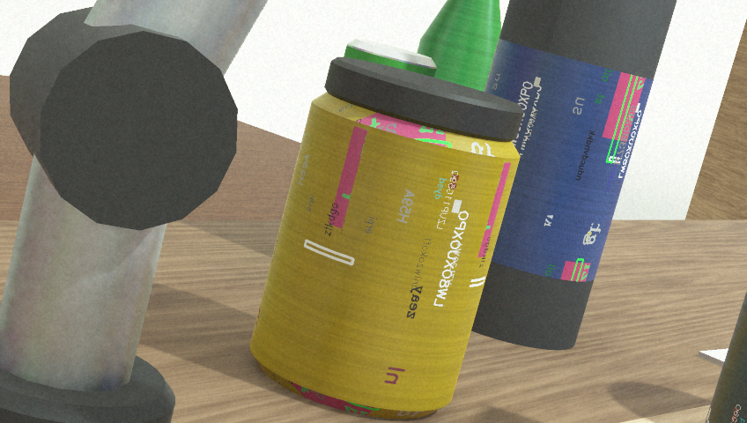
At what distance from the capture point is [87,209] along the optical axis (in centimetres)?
35.3

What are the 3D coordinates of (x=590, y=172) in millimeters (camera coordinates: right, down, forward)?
(115, -21, 702)

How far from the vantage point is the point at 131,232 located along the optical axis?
1.212ft

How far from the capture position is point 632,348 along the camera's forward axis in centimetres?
77.9

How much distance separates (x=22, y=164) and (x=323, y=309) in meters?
3.759

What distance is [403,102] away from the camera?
50.8 centimetres

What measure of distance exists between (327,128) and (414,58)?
224mm

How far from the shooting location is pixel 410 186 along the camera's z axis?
20.02 inches

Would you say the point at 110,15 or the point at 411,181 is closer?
the point at 110,15

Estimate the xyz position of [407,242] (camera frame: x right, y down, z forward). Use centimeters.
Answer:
(1.3, 1.2, 51.3)

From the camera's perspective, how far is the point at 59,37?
1.215ft

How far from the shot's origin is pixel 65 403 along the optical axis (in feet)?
1.190

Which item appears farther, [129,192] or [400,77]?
[400,77]

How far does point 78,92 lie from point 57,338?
0.072 metres

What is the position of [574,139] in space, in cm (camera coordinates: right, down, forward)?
(10.6, -3.8, 69.5)

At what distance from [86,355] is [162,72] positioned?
84 mm

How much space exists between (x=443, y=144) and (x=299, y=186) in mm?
65

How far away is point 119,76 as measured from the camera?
34.7 centimetres

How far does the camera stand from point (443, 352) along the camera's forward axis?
534 millimetres

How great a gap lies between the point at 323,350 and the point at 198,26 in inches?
7.67
